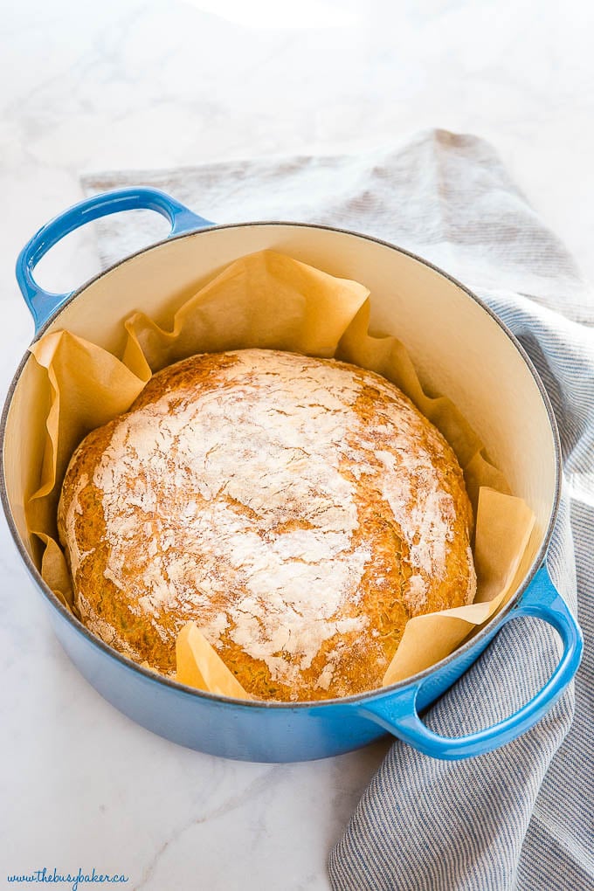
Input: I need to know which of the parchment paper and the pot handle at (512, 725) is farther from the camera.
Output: the parchment paper
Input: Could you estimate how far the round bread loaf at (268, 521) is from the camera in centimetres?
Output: 66 centimetres
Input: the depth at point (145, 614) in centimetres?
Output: 64 centimetres
